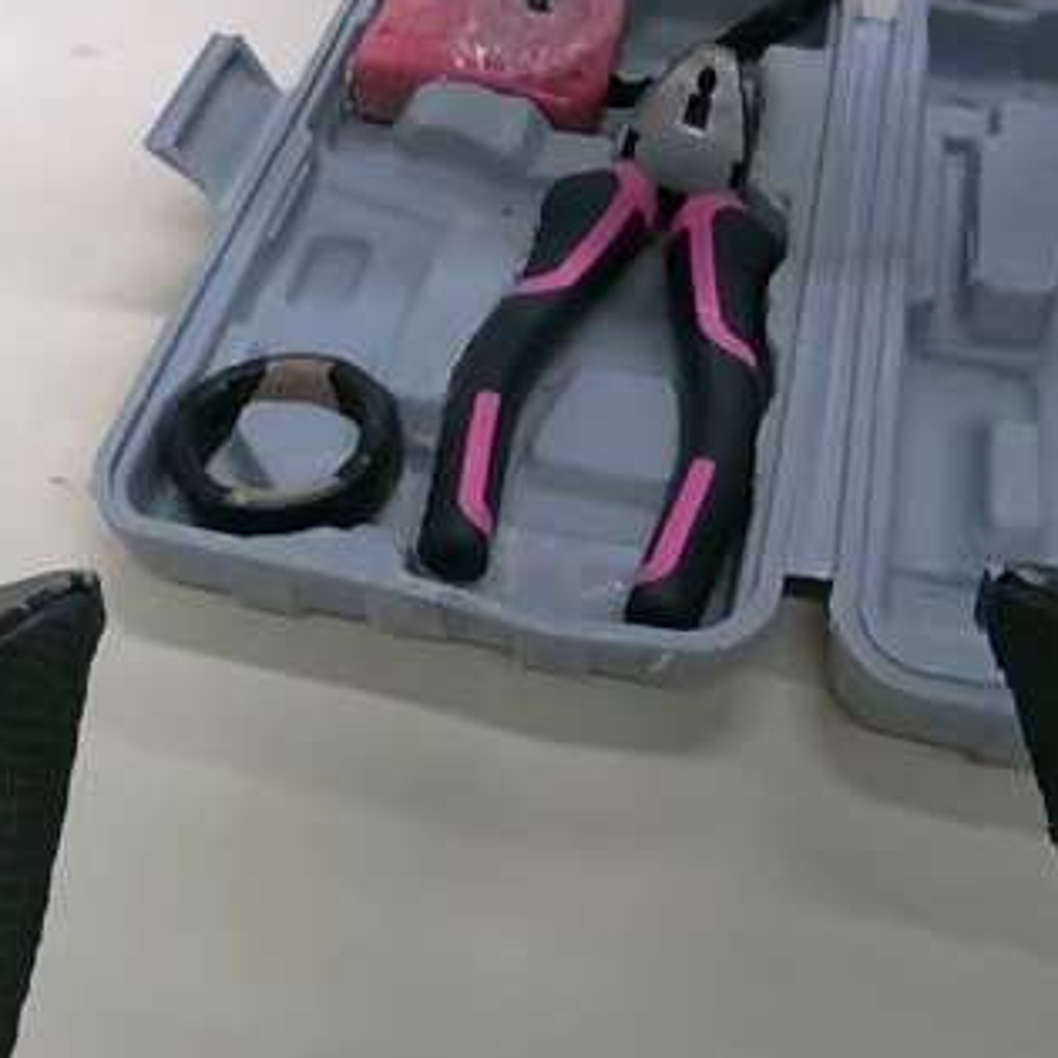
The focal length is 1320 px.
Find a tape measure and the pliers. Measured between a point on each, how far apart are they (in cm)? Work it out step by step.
Tape measure: at (481, 21), depth ≈ 30.8 cm
Pliers: at (717, 381), depth ≈ 24.1 cm
Offset in the image plane ≈ 9.9 cm
Depth offset = 30.8 - 24.1 = 6.7 cm
Distance = √(offset in the image plane² + depth offset²) = √(9.9² + 6.7²) = 12.0 cm
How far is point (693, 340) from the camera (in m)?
0.249
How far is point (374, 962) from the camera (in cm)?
19.8
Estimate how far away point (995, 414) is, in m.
0.241
